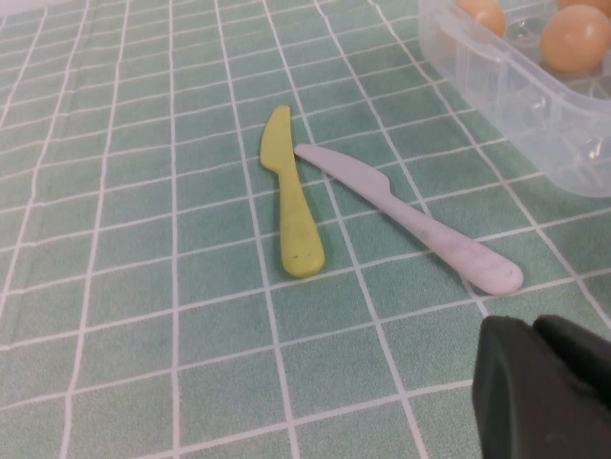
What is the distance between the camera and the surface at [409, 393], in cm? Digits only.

24.3

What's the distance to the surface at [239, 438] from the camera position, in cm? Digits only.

24.1

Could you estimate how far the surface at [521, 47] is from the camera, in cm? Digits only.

43.9

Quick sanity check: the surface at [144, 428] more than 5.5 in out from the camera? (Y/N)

Y

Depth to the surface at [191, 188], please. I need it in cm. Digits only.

37.4

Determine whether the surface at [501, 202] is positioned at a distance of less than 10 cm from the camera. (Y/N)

N

